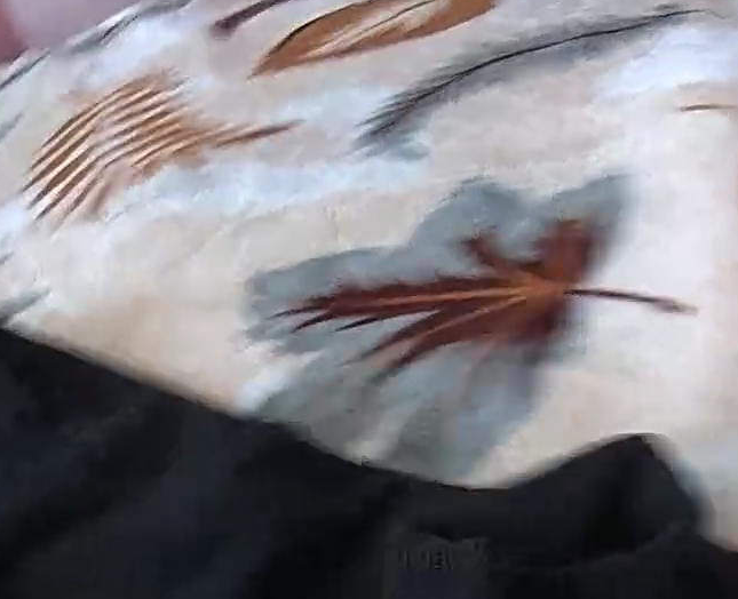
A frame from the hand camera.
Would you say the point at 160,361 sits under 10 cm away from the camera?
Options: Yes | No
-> No
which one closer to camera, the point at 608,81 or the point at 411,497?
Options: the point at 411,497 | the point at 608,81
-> the point at 411,497
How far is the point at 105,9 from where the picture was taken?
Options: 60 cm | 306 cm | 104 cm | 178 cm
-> 60 cm
